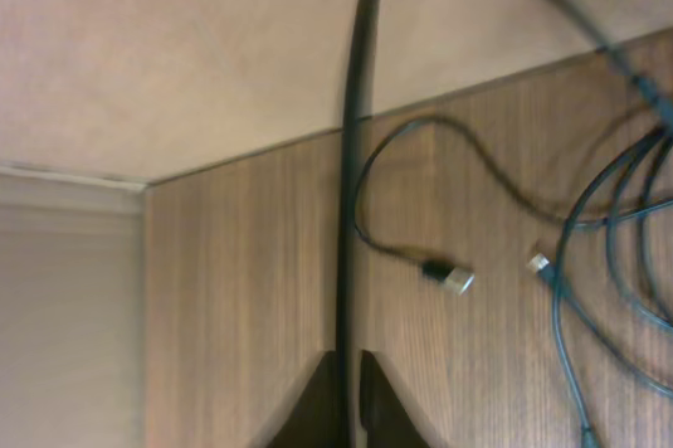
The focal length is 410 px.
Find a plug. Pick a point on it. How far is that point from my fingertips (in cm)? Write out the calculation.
Where the fingertips would meet: pixel (349, 370), depth: about 9.5 cm
Plug: pixel (453, 277), depth: about 25.3 cm
Forward = object depth - fingertip depth = 25.3 - 9.5 = 15.8 cm
Right of the fingertips: about 6.4 cm
Down from the fingertips: about 0.1 cm
Straight-line distance = sqrt(forward^2 + right^2 + down^2) = sqrt(15.8^2 + 6.4^2 + 0.1^2) = 17.0 cm
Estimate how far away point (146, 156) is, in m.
0.388
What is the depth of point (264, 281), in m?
0.359
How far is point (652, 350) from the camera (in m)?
0.192
